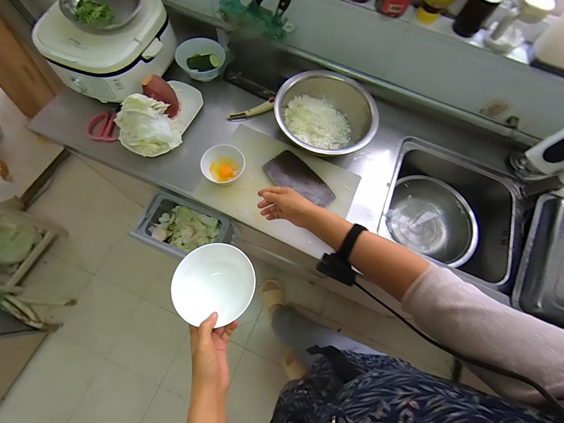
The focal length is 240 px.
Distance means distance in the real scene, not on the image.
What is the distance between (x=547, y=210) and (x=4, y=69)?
9.936 ft

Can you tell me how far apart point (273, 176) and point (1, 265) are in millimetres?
1822

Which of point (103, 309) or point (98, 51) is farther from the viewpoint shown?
point (103, 309)

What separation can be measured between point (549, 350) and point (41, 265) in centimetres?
225.6

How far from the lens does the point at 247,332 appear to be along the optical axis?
137.7 centimetres

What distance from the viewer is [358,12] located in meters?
0.725

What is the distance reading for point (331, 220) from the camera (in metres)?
0.450

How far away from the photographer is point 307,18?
0.784m

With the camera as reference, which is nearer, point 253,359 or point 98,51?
point 98,51

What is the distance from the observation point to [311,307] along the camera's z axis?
54.25 inches

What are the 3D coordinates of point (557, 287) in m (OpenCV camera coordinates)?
(0.735, 0.202, 0.650)

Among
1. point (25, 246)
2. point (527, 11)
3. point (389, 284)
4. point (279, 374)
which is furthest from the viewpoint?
point (25, 246)

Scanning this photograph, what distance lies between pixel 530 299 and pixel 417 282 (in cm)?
56.5

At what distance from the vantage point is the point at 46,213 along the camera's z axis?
1.822 metres

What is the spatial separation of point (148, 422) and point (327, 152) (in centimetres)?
161.5

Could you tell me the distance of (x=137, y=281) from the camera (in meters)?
1.469

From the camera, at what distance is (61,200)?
1.719 metres

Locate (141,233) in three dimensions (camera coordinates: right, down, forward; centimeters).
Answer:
(-44.6, 6.8, 77.6)

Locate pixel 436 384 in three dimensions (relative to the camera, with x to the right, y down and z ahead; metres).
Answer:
(0.167, 0.187, 0.265)

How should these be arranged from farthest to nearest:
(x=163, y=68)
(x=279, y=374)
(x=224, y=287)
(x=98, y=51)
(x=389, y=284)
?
(x=279, y=374)
(x=163, y=68)
(x=98, y=51)
(x=224, y=287)
(x=389, y=284)

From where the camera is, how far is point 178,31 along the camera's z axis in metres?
0.887

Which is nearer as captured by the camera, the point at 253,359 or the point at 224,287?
the point at 224,287

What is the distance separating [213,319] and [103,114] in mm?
799
